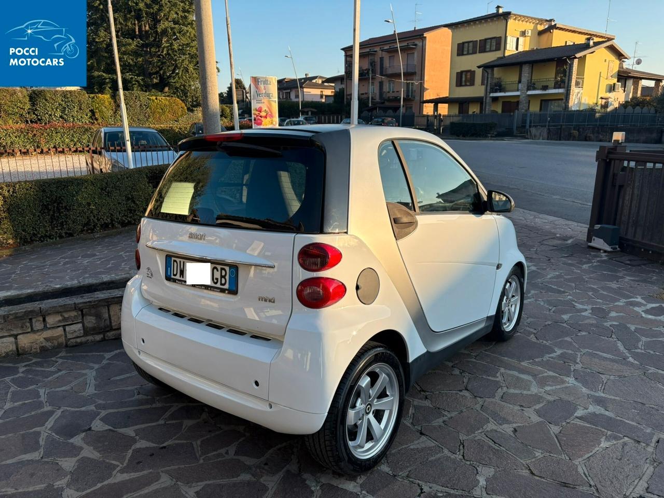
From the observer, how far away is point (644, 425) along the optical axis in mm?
3244

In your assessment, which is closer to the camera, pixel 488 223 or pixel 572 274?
pixel 488 223

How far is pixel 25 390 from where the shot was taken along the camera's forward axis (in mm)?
3707

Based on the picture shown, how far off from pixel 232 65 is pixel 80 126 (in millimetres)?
9798

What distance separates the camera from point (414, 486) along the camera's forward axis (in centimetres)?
269

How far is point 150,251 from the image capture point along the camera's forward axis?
3119 mm

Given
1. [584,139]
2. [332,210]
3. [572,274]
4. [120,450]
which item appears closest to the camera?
[332,210]

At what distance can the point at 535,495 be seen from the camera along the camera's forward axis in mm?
2613

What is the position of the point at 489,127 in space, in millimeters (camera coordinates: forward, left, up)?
(43906, -14022, 10788)

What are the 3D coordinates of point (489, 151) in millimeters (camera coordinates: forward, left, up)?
(26906, -8593, 5337)

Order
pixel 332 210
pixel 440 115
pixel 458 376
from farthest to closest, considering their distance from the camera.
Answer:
pixel 440 115 → pixel 458 376 → pixel 332 210

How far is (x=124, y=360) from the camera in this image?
13.8 feet

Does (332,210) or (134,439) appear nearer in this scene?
(332,210)

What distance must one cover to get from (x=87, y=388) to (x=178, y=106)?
123 ft

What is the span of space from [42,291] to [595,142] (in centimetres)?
3895

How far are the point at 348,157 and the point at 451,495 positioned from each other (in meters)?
1.90

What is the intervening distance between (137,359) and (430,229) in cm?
206

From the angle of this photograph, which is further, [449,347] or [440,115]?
[440,115]

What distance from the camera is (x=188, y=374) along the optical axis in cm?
282

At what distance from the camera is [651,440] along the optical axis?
10.1 ft

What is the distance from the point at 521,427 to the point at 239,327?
1.99 metres

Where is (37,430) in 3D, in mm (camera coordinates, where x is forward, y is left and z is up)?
(3197, 1909, -1179)

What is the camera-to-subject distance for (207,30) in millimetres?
6828
